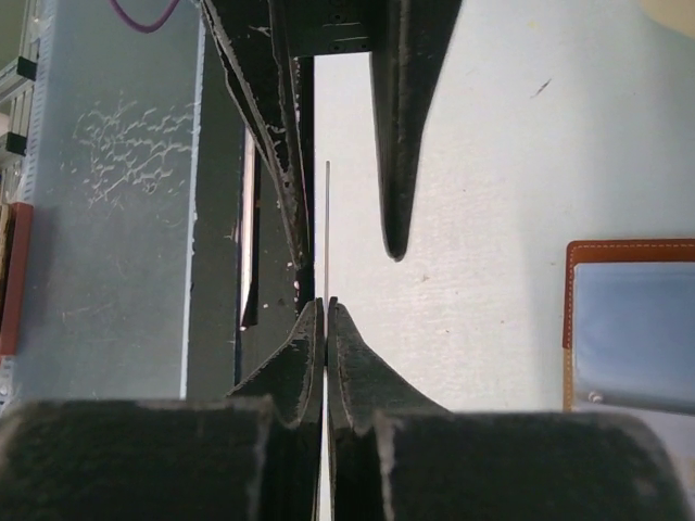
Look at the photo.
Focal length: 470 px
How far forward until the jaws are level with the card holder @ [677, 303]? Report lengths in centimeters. 3.9 cm
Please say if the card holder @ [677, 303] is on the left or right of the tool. right
